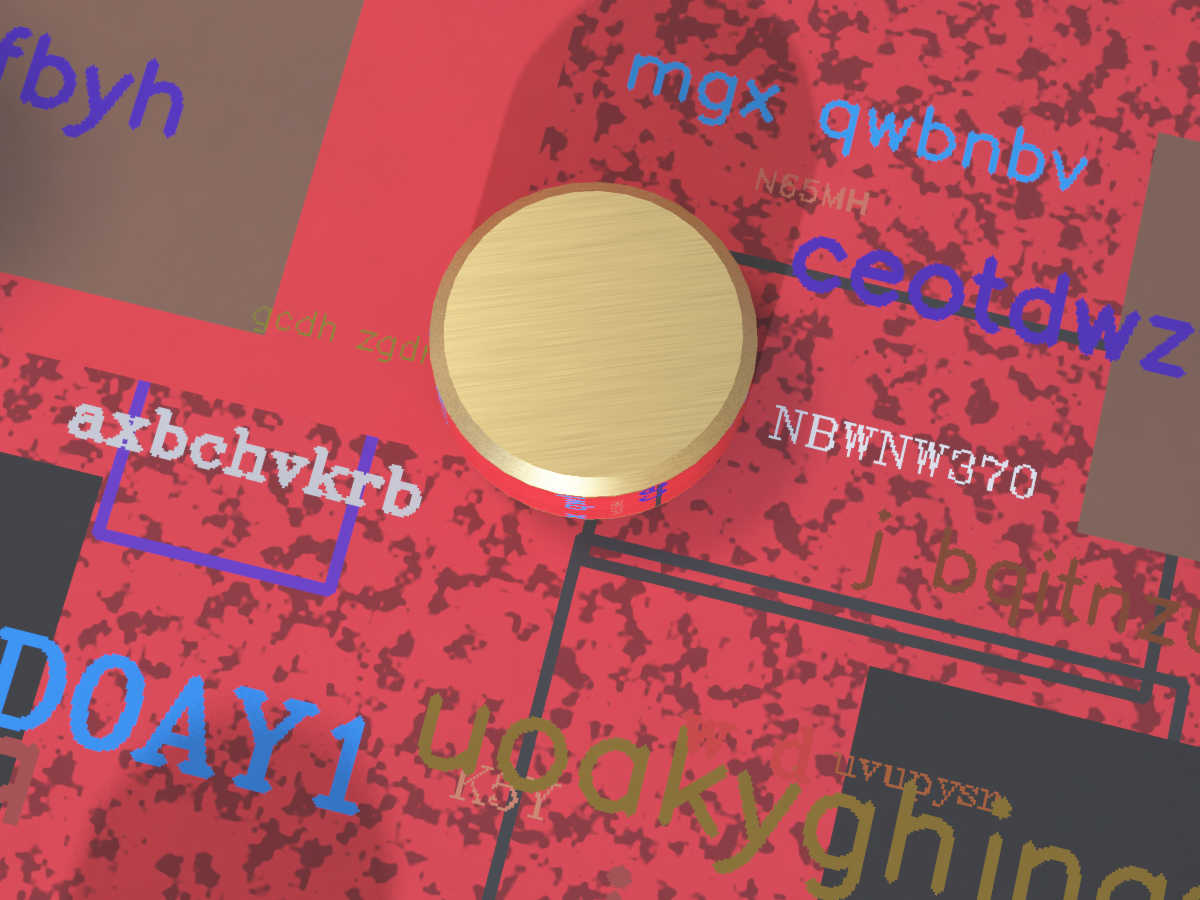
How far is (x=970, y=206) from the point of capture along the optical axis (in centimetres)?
65.2

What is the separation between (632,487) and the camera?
59.9 cm

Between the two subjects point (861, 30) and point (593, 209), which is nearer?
point (593, 209)

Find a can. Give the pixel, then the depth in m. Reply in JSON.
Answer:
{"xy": [593, 349], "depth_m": 0.605}

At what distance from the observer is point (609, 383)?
603 mm

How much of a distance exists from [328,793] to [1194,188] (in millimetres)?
288

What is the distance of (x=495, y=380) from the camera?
60.3 centimetres

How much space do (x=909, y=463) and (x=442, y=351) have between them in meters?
0.130

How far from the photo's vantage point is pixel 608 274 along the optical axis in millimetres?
610

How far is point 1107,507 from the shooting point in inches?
24.84

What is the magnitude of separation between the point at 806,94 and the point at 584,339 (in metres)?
0.109

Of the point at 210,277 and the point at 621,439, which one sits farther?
the point at 210,277

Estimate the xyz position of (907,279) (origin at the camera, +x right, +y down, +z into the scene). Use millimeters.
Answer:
(84, -47, 647)

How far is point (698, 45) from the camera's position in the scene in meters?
0.663

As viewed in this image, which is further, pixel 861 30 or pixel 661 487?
pixel 861 30

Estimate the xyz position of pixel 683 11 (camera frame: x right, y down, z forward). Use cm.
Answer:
(2.4, -12.4, 66.6)

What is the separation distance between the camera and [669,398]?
23.70 inches

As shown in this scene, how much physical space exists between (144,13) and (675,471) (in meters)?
0.206
